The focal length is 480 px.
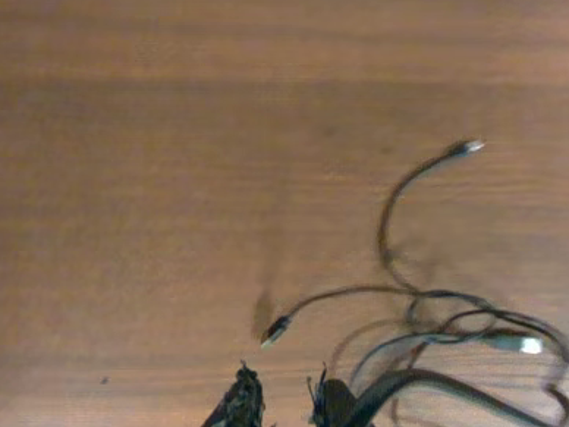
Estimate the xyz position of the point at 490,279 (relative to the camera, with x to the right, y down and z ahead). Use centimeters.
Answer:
(17.9, 5.7, 40.4)

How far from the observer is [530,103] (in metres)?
0.417

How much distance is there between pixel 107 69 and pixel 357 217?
0.247 m

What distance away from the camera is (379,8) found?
16.59 inches

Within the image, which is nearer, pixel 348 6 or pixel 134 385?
pixel 134 385

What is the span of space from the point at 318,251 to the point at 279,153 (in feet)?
0.296

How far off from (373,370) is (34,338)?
0.285 m

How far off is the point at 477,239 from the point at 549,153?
0.332 ft

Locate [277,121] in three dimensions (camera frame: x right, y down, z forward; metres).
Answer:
(-0.005, -0.079, 0.413)

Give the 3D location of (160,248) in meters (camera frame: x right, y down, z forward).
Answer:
(-0.104, 0.030, 0.403)

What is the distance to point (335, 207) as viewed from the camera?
407 mm

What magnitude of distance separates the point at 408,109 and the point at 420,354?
21.2 cm

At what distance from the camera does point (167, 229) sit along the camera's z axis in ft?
1.327

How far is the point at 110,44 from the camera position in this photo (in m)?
0.416

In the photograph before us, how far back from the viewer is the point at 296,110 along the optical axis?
0.414 meters

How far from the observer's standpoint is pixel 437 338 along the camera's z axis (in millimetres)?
400

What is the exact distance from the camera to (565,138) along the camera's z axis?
414 millimetres

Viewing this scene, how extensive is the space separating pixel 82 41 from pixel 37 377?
285 mm

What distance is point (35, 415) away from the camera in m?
0.391
